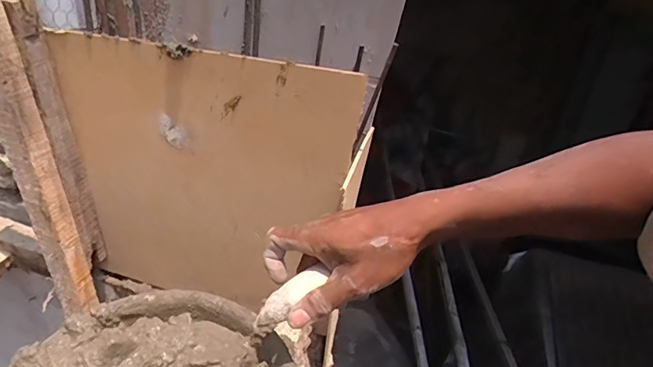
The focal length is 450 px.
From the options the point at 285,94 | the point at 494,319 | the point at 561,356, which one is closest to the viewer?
the point at 285,94

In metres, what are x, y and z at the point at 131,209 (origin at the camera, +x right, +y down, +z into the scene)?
(-0.319, 0.043, 0.738)

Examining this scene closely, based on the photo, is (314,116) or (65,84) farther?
(65,84)

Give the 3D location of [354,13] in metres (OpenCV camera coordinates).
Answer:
(0.037, -0.229, 0.609)

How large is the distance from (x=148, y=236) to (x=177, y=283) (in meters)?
0.10

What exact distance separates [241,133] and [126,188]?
0.813 feet

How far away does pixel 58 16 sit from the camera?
60.6 centimetres

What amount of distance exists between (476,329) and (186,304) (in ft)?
4.71

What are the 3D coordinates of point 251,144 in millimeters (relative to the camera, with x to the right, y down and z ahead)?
(-100, -52, 600)

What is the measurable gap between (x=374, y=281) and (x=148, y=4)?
21.23 inches

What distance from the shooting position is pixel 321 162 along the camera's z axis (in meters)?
0.59

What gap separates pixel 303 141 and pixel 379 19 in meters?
0.20

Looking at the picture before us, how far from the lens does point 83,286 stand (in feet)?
2.48

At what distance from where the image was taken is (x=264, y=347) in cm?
41.9

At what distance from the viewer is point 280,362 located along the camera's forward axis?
0.41 meters

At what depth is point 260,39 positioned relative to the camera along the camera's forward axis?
643 millimetres

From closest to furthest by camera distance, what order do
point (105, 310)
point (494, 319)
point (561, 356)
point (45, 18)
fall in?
point (105, 310)
point (45, 18)
point (494, 319)
point (561, 356)

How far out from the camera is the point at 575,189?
1.158ft

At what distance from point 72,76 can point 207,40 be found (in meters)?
0.19

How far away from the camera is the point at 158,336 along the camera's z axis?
34.4 centimetres

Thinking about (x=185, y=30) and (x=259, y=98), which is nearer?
(x=259, y=98)

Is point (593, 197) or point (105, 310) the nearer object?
point (593, 197)

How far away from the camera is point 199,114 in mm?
592
